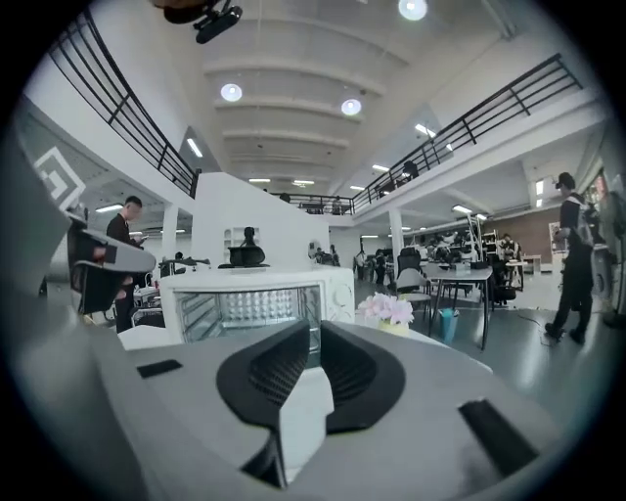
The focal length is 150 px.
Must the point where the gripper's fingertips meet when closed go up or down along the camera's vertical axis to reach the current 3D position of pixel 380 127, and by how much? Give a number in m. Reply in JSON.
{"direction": "up", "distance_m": 4.342}

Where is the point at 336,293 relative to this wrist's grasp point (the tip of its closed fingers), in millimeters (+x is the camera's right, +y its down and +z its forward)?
(57, 49, 204)

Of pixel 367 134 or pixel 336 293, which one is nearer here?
pixel 336 293

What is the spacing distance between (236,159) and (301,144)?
360.9 cm

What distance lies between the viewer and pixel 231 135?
4.951 meters

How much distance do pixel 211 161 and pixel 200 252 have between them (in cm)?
418.1

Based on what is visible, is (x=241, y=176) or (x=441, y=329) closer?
(x=441, y=329)

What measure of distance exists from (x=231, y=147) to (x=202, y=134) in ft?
8.371

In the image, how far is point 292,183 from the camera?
8.932 metres

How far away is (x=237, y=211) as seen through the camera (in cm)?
384.8

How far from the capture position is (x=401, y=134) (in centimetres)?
447.4

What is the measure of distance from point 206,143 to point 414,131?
770.8 centimetres

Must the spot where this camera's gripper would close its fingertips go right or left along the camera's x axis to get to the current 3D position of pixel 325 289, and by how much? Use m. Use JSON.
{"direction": "right", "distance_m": 0.032}

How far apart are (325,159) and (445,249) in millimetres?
6862

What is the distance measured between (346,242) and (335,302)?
7.498m

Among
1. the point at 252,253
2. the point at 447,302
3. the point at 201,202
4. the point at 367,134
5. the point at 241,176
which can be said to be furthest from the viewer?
the point at 241,176

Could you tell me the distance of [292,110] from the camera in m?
4.361

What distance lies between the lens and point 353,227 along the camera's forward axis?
691.0 centimetres

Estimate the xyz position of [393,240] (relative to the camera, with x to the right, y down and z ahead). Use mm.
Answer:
(2442, -187, 4191)

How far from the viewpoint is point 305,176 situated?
870.8 cm

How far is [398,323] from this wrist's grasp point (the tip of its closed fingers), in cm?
44.5

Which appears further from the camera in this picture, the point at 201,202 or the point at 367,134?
the point at 367,134

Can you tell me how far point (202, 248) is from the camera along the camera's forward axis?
351.7cm

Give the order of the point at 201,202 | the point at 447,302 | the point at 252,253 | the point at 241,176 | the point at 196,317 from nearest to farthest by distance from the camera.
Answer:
1. the point at 196,317
2. the point at 252,253
3. the point at 447,302
4. the point at 201,202
5. the point at 241,176

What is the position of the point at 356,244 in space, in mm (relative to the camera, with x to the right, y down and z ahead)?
(2285, -118, 7714)

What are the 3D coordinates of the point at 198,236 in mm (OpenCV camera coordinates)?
(-3247, -281, 3524)

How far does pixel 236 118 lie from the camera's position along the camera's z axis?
14.286 ft
